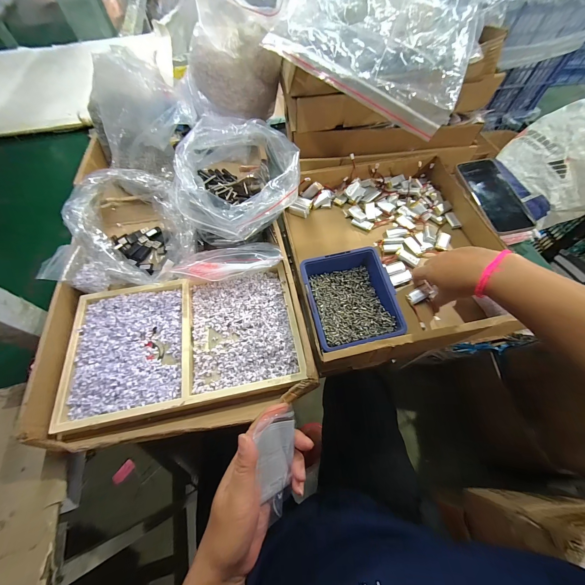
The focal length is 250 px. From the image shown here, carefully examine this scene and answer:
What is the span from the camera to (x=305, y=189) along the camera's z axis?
0.525 m

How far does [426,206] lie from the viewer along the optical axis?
0.500m

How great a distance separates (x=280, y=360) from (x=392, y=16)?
1.712 feet

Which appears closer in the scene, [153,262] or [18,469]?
[18,469]

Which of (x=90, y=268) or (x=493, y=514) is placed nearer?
(x=90, y=268)

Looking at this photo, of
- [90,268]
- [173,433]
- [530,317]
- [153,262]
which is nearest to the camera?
[530,317]

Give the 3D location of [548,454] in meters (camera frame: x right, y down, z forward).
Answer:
(0.668, 0.423, 0.661)

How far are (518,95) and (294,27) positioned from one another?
1.469m

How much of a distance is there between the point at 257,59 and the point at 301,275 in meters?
0.427

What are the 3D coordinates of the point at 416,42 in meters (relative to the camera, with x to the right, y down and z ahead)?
(0.183, -0.368, 0.373)

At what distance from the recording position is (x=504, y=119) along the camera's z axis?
4.251 feet

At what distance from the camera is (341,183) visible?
1.739ft

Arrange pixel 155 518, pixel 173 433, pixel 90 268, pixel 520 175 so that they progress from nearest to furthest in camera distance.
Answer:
1. pixel 173 433
2. pixel 90 268
3. pixel 155 518
4. pixel 520 175

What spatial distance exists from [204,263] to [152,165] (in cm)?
31.3

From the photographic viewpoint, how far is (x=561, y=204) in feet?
2.904

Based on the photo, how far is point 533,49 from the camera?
3.404 feet

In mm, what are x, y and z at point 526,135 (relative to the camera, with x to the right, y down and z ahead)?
(869, -586, 943)

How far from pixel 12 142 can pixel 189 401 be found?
894 mm

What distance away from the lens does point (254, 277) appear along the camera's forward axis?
0.420m

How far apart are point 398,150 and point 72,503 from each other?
0.800 meters

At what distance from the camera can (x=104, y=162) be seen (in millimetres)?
579

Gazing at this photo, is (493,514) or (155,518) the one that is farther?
(155,518)

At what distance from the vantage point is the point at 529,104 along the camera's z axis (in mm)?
1264
